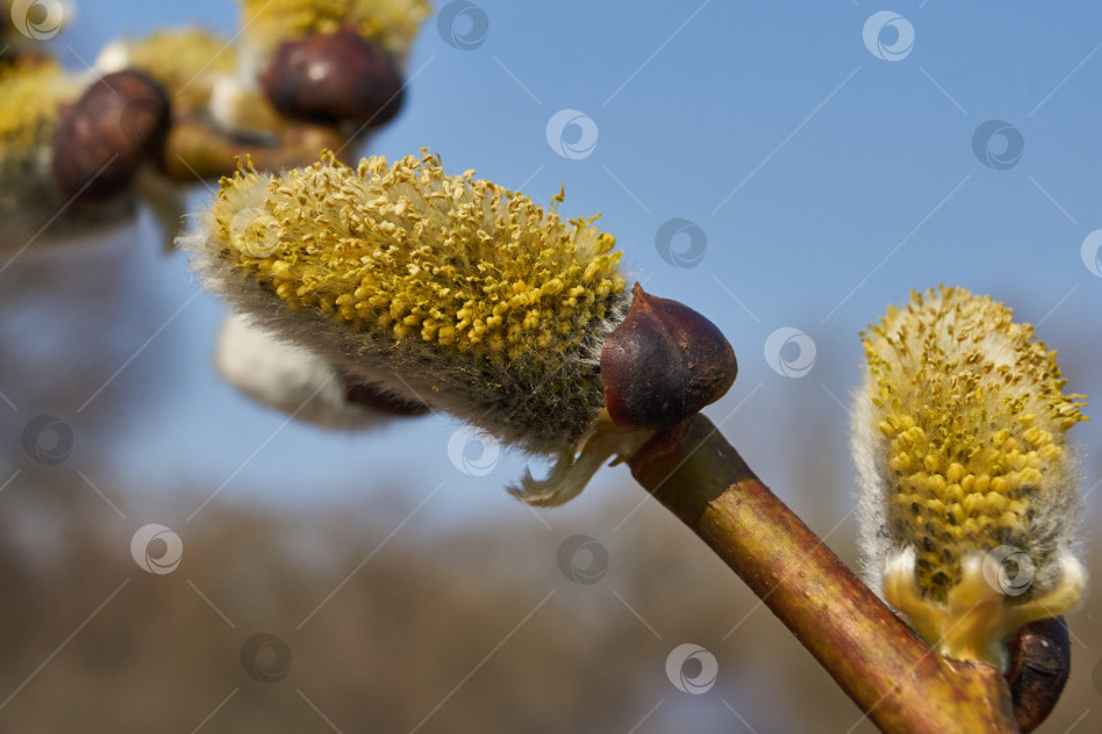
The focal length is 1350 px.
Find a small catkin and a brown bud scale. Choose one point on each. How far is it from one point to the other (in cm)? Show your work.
Small catkin: at (426, 290), depth ≈ 7.3 cm
Brown bud scale: at (663, 364), depth ≈ 7.4 cm
Gap across the image ≈ 1.4 cm
Depth gap = 7.4 − 7.3 = 0.1 cm
Distance = √(gap across the image² + depth gap²) = √(1.4² + 0.1²) = 1.4 cm
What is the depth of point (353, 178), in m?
0.07
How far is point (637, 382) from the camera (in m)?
0.07
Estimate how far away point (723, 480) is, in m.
0.08
